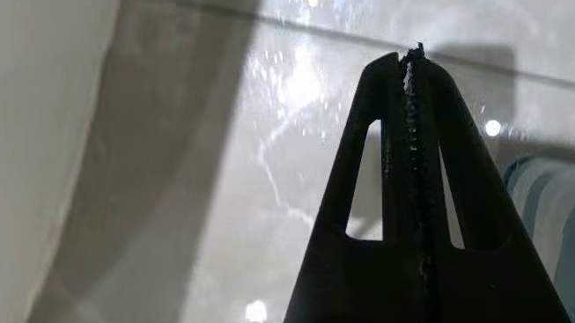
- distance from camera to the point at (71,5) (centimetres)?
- 33.5 cm.
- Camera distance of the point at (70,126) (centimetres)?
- 37.0 cm.
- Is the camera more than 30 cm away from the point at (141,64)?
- Yes.
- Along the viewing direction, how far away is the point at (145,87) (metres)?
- 0.383 m.
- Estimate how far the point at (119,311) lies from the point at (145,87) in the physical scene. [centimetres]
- 15.1 cm.
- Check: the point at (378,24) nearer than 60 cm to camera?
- Yes.
